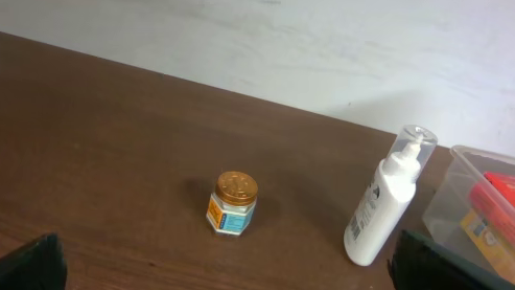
Operator: A hand sweeping in sideways from the left side of the frame would come level with which one first, the small gold-lidded jar at (x=232, y=203) or the white bottle at (x=390, y=193)?
Robot: the small gold-lidded jar
Operator: Nudge the white bottle at (x=390, y=193) a little rightward in the picture: are the small gold-lidded jar at (x=232, y=203) and the white bottle at (x=390, y=193) then further apart or closer together?
Robot: further apart
